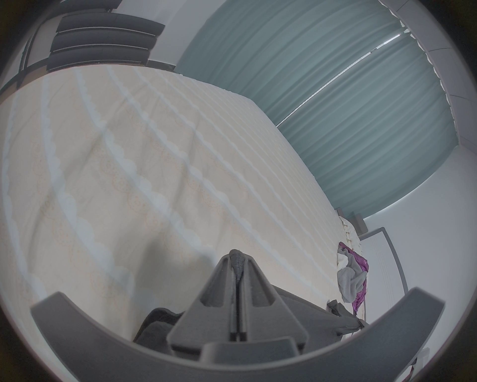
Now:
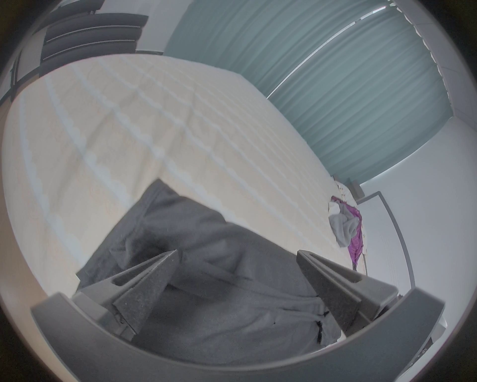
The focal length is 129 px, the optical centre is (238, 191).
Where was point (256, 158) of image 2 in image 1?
[272, 234]
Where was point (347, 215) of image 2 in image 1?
[355, 268]
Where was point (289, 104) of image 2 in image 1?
[298, 134]
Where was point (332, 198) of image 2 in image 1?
[340, 244]
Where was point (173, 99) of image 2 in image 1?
[161, 147]
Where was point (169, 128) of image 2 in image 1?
[145, 221]
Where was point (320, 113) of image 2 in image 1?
[330, 145]
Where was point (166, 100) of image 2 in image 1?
[149, 151]
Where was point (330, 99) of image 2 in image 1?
[340, 131]
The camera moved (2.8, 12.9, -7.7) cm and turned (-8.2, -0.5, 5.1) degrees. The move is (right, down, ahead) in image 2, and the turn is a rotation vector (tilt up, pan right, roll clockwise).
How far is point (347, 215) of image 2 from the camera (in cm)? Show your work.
Match in image 1: (355, 268)
Lens distortion: too large to triangulate
Depth by eye ≈ 53.2 cm
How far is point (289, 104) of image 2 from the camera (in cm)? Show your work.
Match in image 1: (298, 134)
Lens distortion: too large to triangulate
Depth by eye ≈ 122.9 cm
